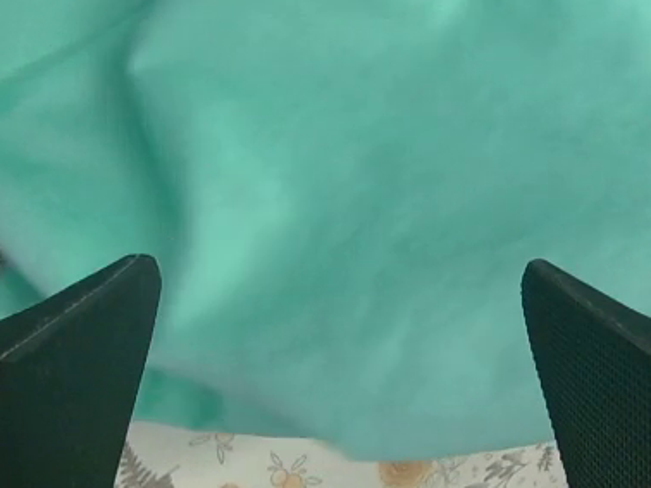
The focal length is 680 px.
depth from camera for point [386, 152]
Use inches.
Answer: 9.8
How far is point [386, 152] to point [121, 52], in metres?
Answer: 0.125
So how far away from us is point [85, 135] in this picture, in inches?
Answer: 11.0
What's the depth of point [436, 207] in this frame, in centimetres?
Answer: 25.3
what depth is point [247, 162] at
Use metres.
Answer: 0.253
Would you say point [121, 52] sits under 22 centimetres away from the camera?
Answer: no
